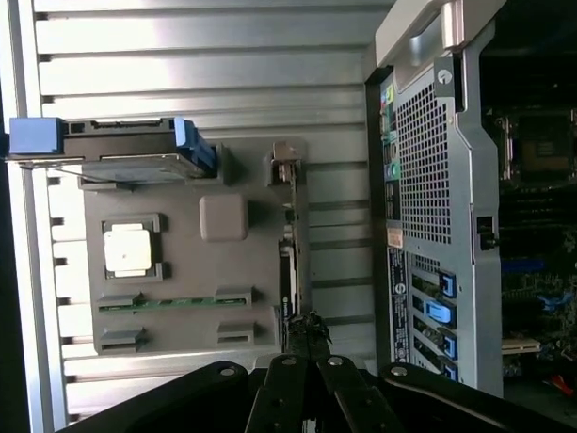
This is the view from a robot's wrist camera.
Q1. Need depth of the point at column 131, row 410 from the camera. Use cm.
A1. 8.1 cm.

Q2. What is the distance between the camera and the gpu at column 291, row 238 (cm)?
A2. 30.7 cm.

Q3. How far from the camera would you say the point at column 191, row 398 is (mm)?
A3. 87 mm.

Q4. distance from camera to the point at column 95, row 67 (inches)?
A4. 14.3 in.

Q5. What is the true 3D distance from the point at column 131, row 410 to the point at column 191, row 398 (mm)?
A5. 13 mm.

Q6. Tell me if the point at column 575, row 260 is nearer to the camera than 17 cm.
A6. No.

